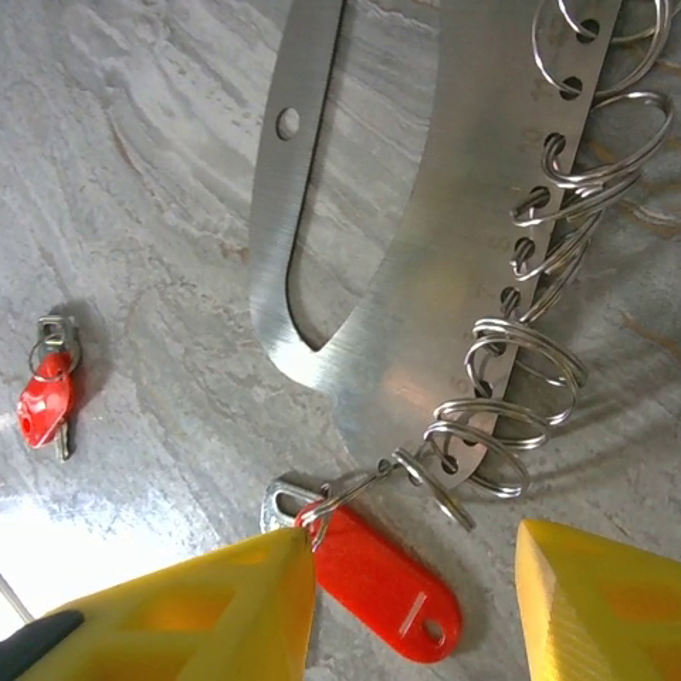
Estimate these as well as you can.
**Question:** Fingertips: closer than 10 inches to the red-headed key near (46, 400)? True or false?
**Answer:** true

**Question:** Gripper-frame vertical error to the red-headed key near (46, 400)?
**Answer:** 1.2 inches down

